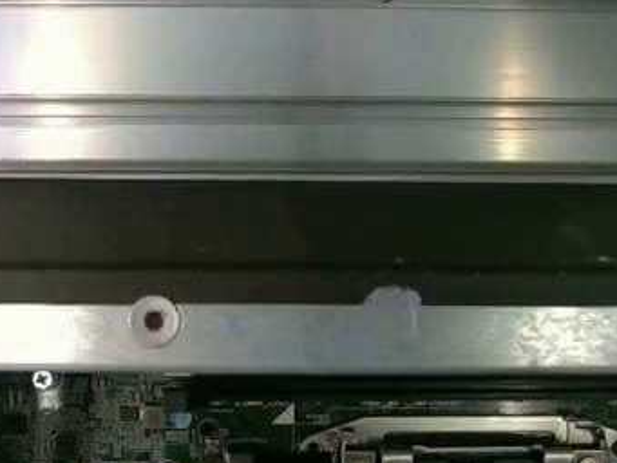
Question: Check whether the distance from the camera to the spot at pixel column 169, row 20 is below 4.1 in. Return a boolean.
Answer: False

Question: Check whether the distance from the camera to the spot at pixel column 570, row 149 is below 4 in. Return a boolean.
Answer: False

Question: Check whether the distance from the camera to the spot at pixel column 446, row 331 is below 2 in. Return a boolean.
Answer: False

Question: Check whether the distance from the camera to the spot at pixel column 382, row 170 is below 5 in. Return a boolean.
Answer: False

